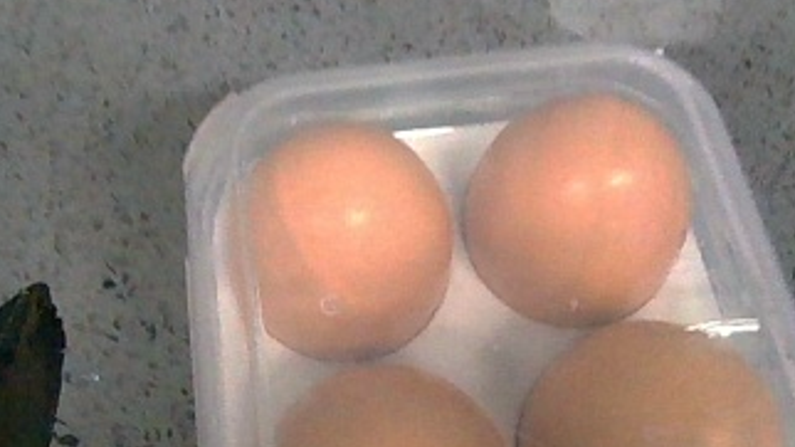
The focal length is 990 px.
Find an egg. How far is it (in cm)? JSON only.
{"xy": [581, 198], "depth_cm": 17.4}
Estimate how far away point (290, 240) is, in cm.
16.3
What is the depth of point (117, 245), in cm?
22.1
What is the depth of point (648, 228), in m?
0.17
